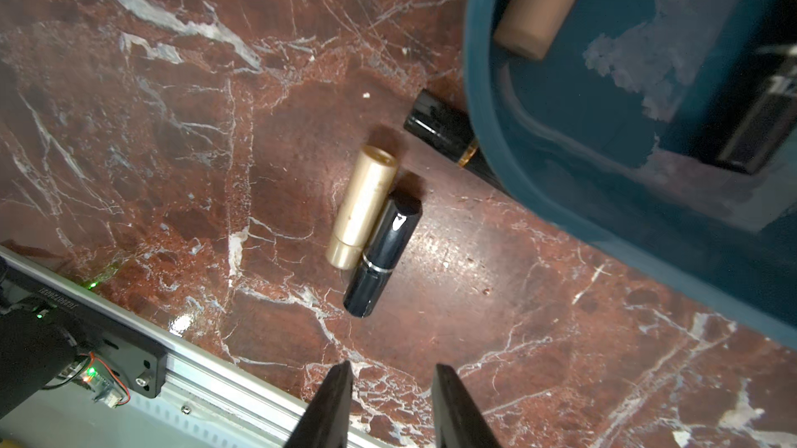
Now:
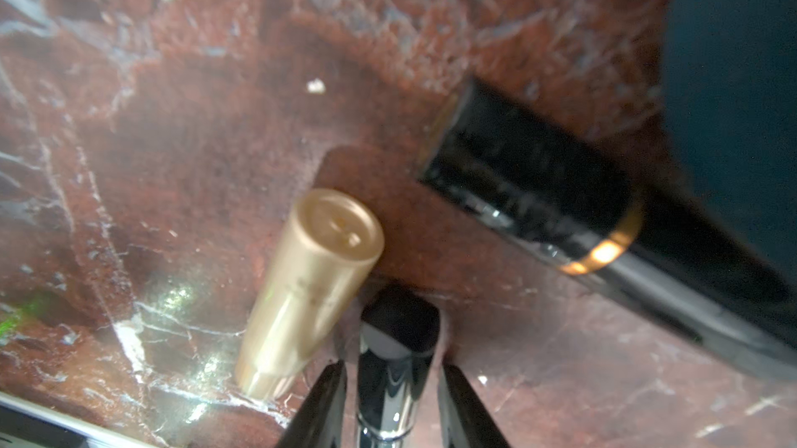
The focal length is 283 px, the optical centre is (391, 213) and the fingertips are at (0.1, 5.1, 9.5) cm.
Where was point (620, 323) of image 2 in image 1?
[510, 216]
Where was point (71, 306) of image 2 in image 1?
[207, 222]
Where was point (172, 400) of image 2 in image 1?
[247, 303]
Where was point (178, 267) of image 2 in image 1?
[281, 191]
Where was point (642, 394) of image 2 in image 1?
[534, 269]
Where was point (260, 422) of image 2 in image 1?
[304, 319]
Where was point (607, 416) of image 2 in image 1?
[518, 289]
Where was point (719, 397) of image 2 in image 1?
[574, 269]
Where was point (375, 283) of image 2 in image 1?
[393, 187]
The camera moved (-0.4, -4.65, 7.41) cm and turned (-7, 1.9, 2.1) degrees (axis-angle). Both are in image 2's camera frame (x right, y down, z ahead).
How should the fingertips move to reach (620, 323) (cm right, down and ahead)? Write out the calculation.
Same point in image 1: (510, 216)
Lens distortion: small
Without the rotation = (510, 216) rotated by (7, -1.9, -2.1) degrees = (499, 177)
Disparity in y = 177 - 323 = -146 px
Pixels from centre = 177 - 213 = -36 px
Depth = (focal length · move down - pixels from centre · move ahead) / disparity = (283 · (-4.65) - (-36) · 7.41) / (-146) = (-1315.95 - (-266.76)) / (-146) = -1049.19 / (-146) = 7.2 cm
Right of the camera ≈ 5.8 cm
Down from the camera ≈ 2.6 cm
Offset = (right, down, depth) - fingertips = (5.8, 2.6, 7.2) - (0.1, 5.1, 9.5) = (5.7, -2.5, -2.3) cm
Between the fingers? no
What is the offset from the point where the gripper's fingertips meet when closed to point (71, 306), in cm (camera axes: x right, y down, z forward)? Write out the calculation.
Same point in image 1: (207, 222)
Lens distortion: small
Without the rotation = (207, 222) rotated by (7, -1.9, -2.1) degrees = (193, 194)
Disparity in x = 193 - 71 = 122 px
Pixels from centre = 193 - 391 = -198 px
Depth = (focal length · move right - pixels from centre · move ahead) / disparity = (283 · (-0.4) - (-198) · 7.41) / 122 = (-113.2 - (-1467.18)) / 122 = 1353.98 / 122 = 11.1 cm
Right of the camera ≈ -12.6 cm
Down from the camera ≈ 3.4 cm
Offset = (right, down, depth) - fingertips = (-12.6, 3.4, 11.1) - (0.1, 5.1, 9.5) = (-12.7, -1.7, 1.6) cm
Between the fingers? no
